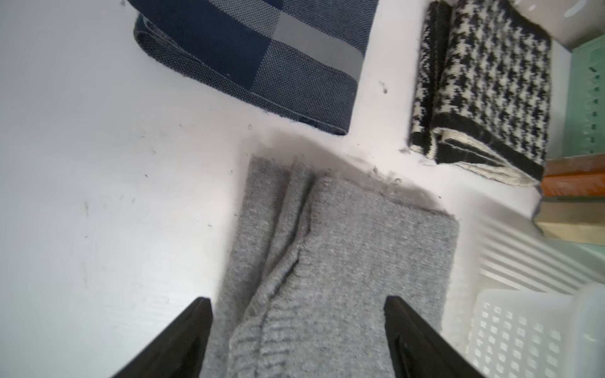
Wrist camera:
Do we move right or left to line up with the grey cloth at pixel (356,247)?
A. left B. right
B
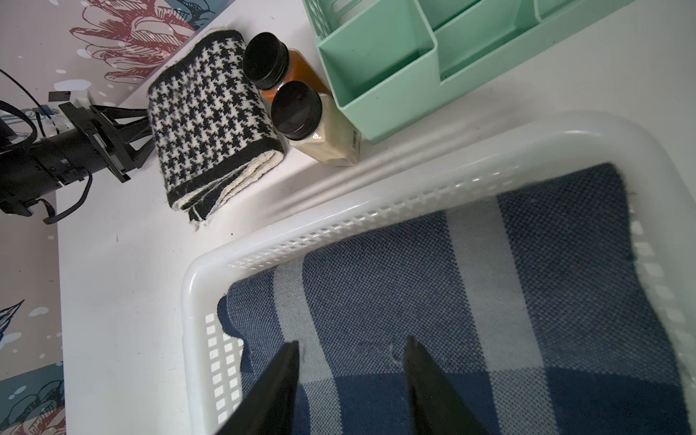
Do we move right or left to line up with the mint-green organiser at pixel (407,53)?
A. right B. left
A
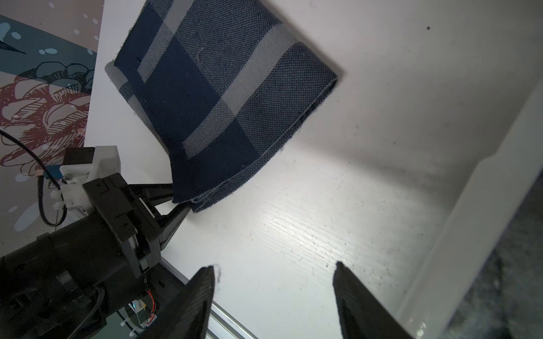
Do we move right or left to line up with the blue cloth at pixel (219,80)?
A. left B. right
A
